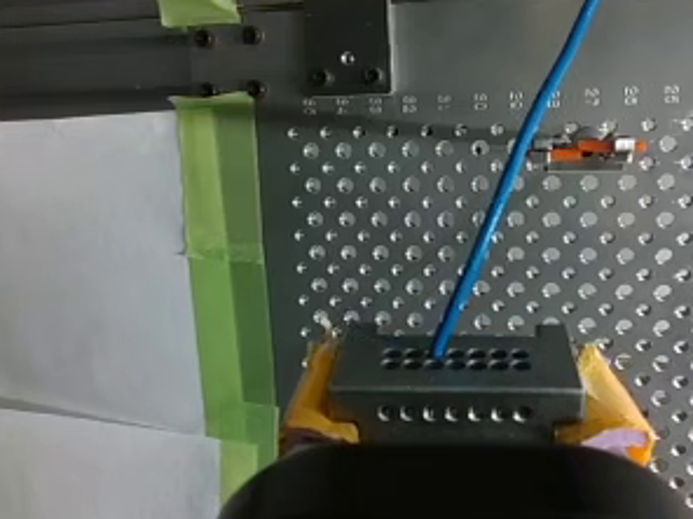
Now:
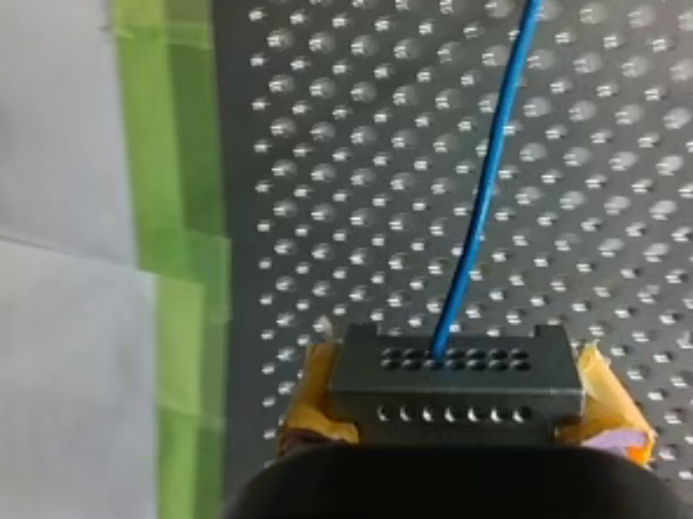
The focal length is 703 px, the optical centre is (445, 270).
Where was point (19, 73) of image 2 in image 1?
[112, 287]
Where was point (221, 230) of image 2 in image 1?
[272, 401]
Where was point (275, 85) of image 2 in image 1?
[312, 287]
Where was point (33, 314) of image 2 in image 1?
[117, 477]
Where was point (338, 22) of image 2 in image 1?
[359, 240]
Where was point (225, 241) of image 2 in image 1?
[276, 410]
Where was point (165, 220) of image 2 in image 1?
[226, 395]
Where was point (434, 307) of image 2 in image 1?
hidden
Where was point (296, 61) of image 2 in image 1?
[328, 270]
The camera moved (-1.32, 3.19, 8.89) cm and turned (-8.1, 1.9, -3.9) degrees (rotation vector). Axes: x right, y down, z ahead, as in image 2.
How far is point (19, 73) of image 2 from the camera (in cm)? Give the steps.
In image 1: (112, 287)
Lens distortion: small
Corrected for the turn = (112, 287) rotated by (8.1, -1.9, 3.9) degrees = (83, 163)
Parallax in y = 163 − 73 = 90 px
Pixels from centre = 163 − 270 = -107 px
Depth = (focal length × move down − pixels from centre × move ahead) ÷ parallax = (703 × 3.19 − (-107) × 8.89) ÷ 90 = (2242.57 − (-951.23)) ÷ 90 = 3193.8 ÷ 90 = 35.5 cm
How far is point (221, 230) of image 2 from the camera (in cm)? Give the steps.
In image 1: (272, 401)
Lens distortion: small
Corrected for the turn = (272, 401) rotated by (8.1, -1.9, 3.9) degrees = (245, 288)
Parallax in y = 288 − 230 = 58 px
Pixels from centre = 288 − 270 = 18 px
Depth = (focal length × move down − pixels from centre × move ahead) ÷ parallax = (703 × 3.19 − 18 × 8.89) ÷ 58 = (2242.57 − 160.02) ÷ 58 = 2082.55 ÷ 58 = 35.9 cm
